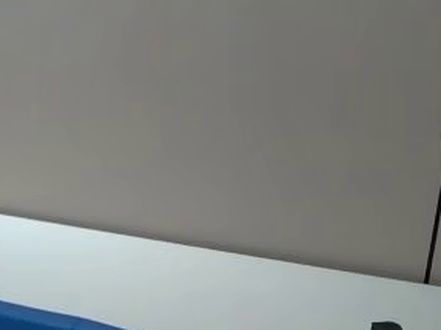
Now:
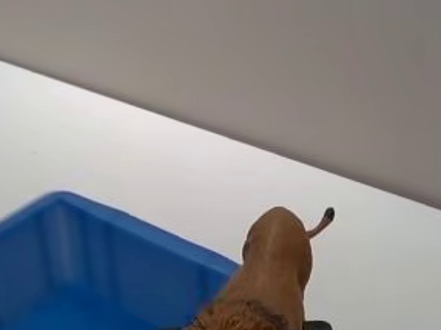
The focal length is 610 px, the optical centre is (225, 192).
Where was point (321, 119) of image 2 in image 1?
[159, 197]
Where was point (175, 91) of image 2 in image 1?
[19, 192]
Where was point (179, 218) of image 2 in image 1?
[40, 304]
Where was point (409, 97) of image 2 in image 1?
[230, 167]
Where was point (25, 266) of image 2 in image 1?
out of view
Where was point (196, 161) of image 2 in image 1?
[48, 251]
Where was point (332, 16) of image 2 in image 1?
[154, 107]
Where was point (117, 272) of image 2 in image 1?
out of view
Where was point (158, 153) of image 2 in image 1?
[10, 250]
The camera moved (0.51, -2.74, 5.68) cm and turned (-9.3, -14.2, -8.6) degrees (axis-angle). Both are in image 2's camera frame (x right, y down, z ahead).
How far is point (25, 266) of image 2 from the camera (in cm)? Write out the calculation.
Match in image 1: out of view, so can't triangulate
Estimated depth ~ 39.1 cm
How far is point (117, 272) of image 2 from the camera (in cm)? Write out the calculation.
Match in image 1: out of view, so can't triangulate
Estimated depth ~ 39.6 cm
